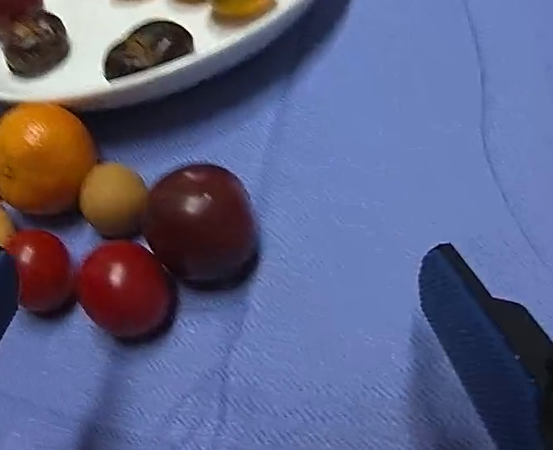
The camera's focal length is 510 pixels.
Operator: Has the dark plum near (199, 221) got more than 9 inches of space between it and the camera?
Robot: no
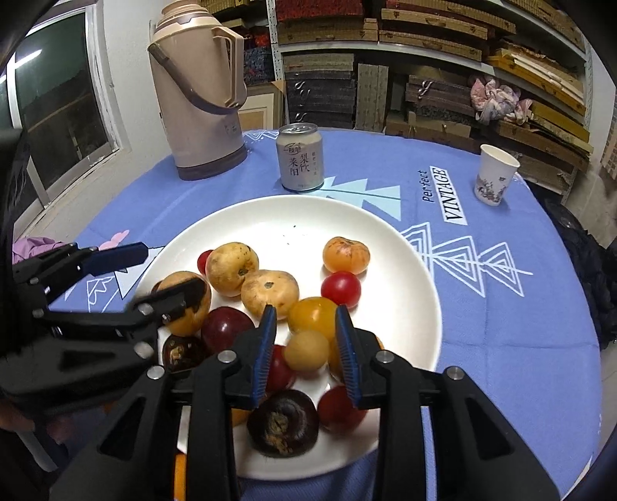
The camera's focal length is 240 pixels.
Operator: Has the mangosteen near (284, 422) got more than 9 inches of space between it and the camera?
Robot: no
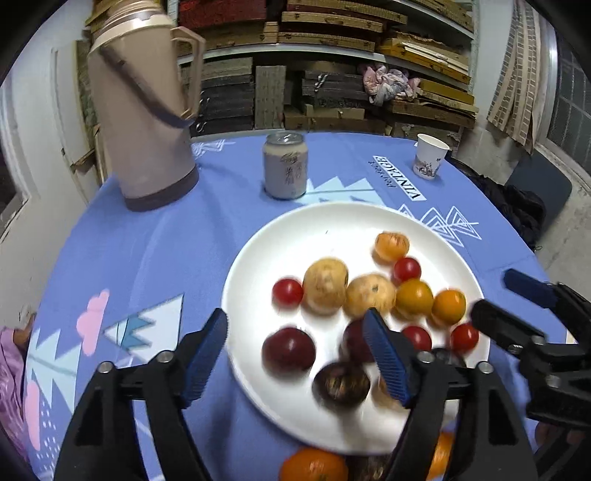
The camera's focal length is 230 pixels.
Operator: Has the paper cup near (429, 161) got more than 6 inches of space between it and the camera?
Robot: yes
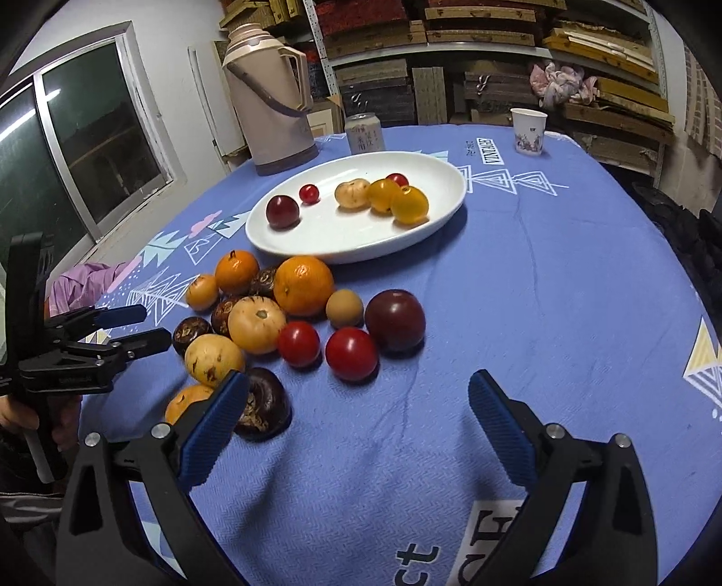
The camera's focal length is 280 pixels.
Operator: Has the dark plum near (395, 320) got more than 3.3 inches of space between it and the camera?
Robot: yes
